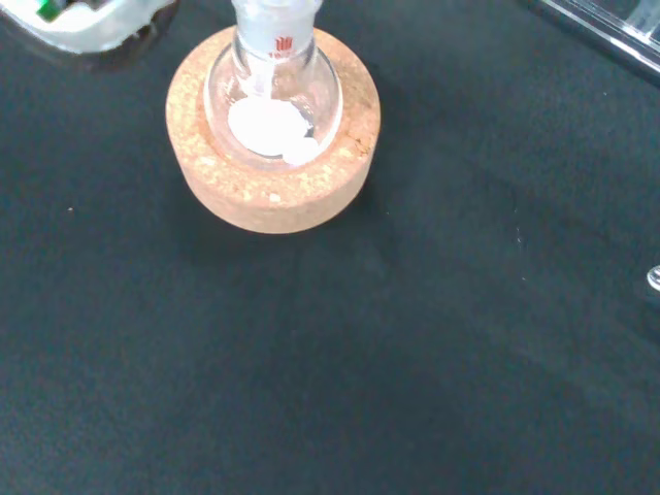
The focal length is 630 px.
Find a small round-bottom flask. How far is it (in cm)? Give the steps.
Position in the image: (273, 103)
Edge pixels: (205, 85), (339, 85)
Apparent size = 339 − 205 = 134 px
Real size ≈ 4.8 cm
Depth = focal length × real size ÷ apparent size = 630 × 4.8 ÷ 134 = 22.6 cm
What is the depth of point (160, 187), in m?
0.249
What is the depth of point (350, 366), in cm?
23.2
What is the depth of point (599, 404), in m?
0.235
